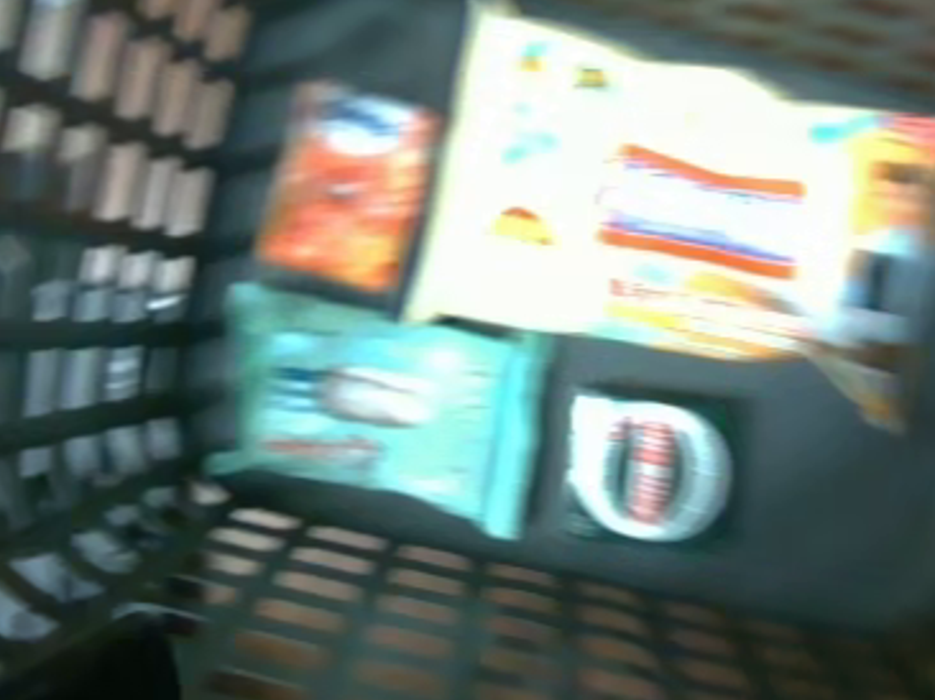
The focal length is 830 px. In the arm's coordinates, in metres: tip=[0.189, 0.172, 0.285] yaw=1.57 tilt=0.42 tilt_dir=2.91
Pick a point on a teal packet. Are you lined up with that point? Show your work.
Teal packet: at (371, 420)
Spot straight below the gripper: (503, 422)
Error right in the image ≈ -0.053 m
Error up in the image ≈ 0.001 m
Image right, in the arm's axes = (cos(yaw), sin(yaw)) = (cos(1.57), sin(1.57)) = (0.001, 1.000)
Image up, in the arm's axes = (-sin(yaw), cos(yaw)) = (-1.000, 0.001)
Move = error right × image right + error up × image up = -0.053 × (0.001, 1.000) + 0.001 × (-1.000, 0.001) = (-0.001, -0.053) m
Goal = tip + move = (0.189, 0.172) + (-0.001, -0.053) = (0.188, 0.119) m
Length of the move = √((-0.001)² + (-0.053)²) = 0.053 m
Lined up (within 0.02 m)? 0.053 ≥ 0.02, so no
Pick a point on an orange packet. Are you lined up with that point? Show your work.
Orange packet: at (346, 185)
Spot straight below the gripper: (503, 422)
Error right in the image ≈ -0.063 m
Error up in the image ≈ 0.093 m
Image right, in the arm's axes = (cos(yaw), sin(yaw)) = (cos(1.57), sin(1.57)) = (0.001, 1.000)
Image up, in the arm's axes = (-sin(yaw), cos(yaw)) = (-1.000, 0.001)
Move = error right × image right + error up × image up = -0.063 × (0.001, 1.000) + 0.093 × (-1.000, 0.001) = (-0.093, -0.063) m
Goal = tip + move = (0.189, 0.172) + (-0.093, -0.063) = (0.096, 0.109) m
Length of the move = √((-0.093)² + (-0.063)²) = 0.112 m
Lined up (within 0.02 m)? 0.112 ≥ 0.02, so no
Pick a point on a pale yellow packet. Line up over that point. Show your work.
Pale yellow packet: at (691, 213)
Spot straight below the gripper: (503, 422)
Error right in the image ≈ 0.074 m
Error up in the image ≈ 0.084 m
Image right, in the arm's axes = (cos(yaw), sin(yaw)) = (cos(1.57), sin(1.57)) = (0.001, 1.000)
Image up, in the arm's axes = (-sin(yaw), cos(yaw)) = (-1.000, 0.001)
Move = error right × image right + error up × image up = 0.074 × (0.001, 1.000) + 0.084 × (-1.000, 0.001) = (-0.084, 0.074) m
Goal = tip + move = (0.189, 0.172) + (-0.084, 0.074) = (0.105, 0.246) m
Length of the move = √((-0.084)² + 0.074²) = 0.112 m
Lined up to begin with (within 0.02 m)? 0.112 ≥ 0.02, so no
